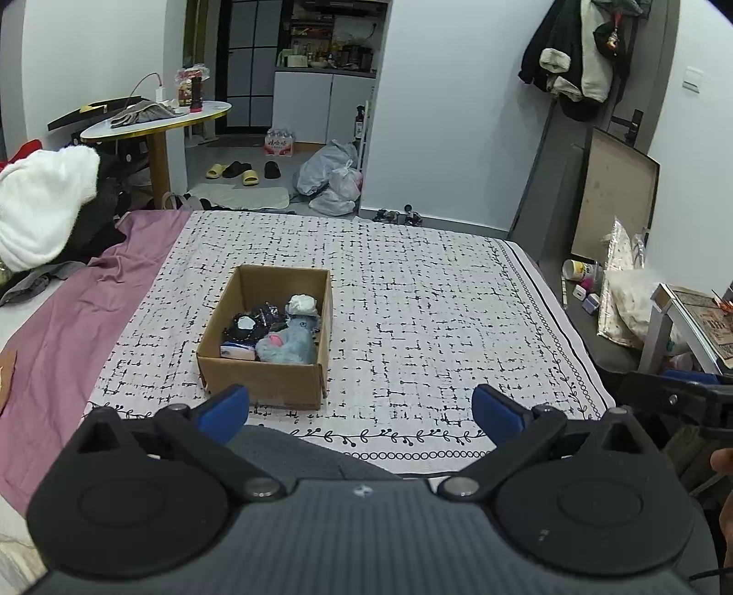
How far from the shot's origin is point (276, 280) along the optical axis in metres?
0.541

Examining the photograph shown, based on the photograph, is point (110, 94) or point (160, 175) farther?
point (110, 94)

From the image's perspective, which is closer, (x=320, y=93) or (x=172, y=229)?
(x=172, y=229)

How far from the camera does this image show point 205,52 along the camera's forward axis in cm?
240.5

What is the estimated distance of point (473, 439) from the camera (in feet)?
1.471

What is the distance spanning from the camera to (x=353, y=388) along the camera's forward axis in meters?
0.482

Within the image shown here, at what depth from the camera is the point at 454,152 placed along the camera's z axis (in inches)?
64.20

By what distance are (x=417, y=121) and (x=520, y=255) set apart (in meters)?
1.045

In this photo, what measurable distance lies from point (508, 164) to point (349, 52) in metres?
1.871

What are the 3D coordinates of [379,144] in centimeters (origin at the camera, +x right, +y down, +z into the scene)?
(9.1, -82.9, 161.6)

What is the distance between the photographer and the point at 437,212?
73.82 inches

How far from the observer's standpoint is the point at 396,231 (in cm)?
87.6

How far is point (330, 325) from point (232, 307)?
0.158 m

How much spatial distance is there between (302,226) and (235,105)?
296.6 centimetres

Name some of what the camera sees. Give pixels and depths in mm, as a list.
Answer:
- grey-blue plush toy (289, 346): 423 mm
- patterned bedspread (435, 321): 634 mm
- box (275, 380): 394 mm

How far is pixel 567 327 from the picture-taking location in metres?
0.650

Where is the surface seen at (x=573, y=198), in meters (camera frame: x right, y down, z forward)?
(0.636, -0.321, 0.844)

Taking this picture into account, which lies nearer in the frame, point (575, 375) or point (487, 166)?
point (575, 375)
